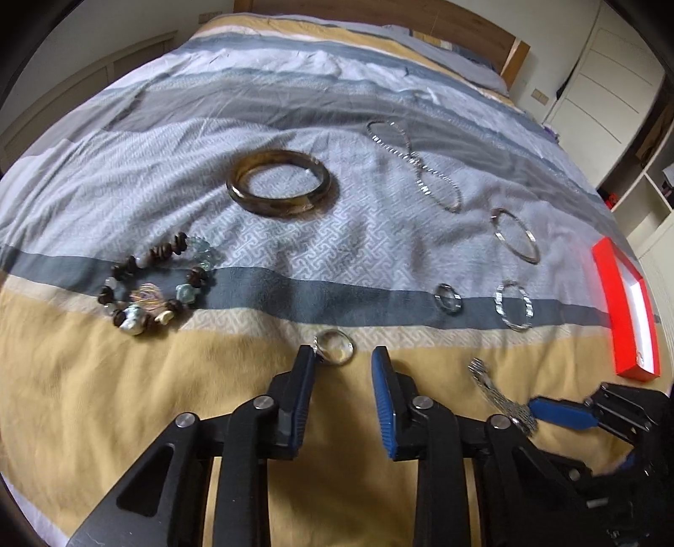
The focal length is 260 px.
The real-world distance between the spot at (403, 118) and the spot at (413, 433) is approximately 357 mm.
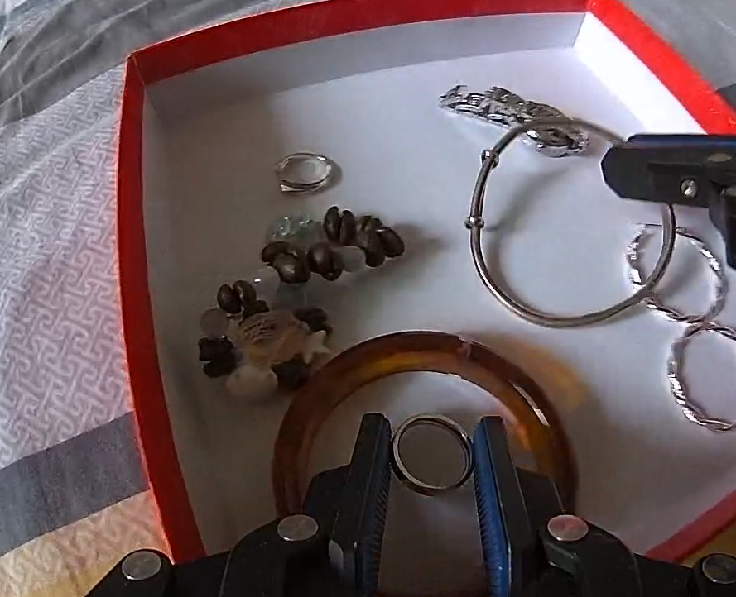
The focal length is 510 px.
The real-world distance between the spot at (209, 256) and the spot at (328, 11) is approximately 104 mm.
